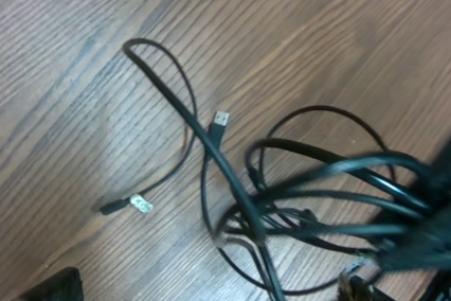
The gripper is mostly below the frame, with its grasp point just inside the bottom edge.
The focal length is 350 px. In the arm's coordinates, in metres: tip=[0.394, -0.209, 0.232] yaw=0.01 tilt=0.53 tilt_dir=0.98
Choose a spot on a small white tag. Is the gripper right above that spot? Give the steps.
Small white tag: pixel (144, 207)
Going straight down, the gripper lands at: (132, 196)
Error right in the image ≈ 0.011 m
Error up in the image ≈ -0.010 m
Image right, in the arm's axes = (cos(yaw), sin(yaw)) = (cos(0.01), sin(0.01)) = (1.000, 0.010)
Image up, in the arm's axes = (-sin(yaw), cos(yaw)) = (-0.010, 1.000)
Move = error right · image right + error up · image up = 0.011 · (1.000, 0.010) + (-0.010) · (-0.010, 1.000) = (0.011, -0.010) m
Target = tip + move = (0.394, -0.209) + (0.011, -0.010) = (0.405, -0.219) m
Length of the move = √(0.011² + (-0.010)²) = 0.015 m
Lined up (within 0.02 m)? 0.015 < 0.02, so yes
